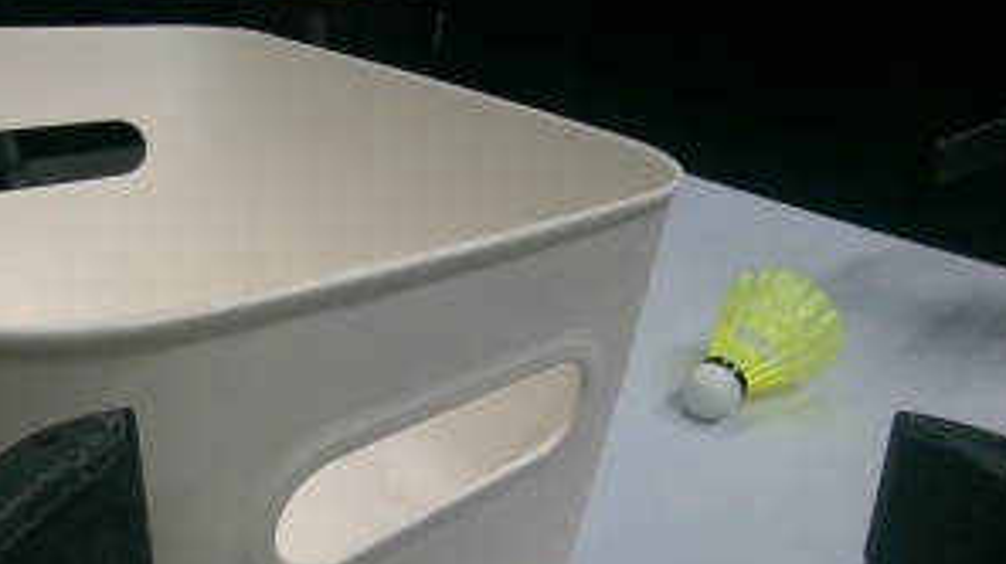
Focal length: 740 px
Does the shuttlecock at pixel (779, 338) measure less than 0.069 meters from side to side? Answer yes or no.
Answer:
yes
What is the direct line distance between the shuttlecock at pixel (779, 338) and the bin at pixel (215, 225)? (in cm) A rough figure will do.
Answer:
28 centimeters
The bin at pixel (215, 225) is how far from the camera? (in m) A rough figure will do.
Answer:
0.36 meters
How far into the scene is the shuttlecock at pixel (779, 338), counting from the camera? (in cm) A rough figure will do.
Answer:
36 centimeters
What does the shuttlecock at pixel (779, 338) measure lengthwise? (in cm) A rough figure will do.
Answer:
7 centimeters
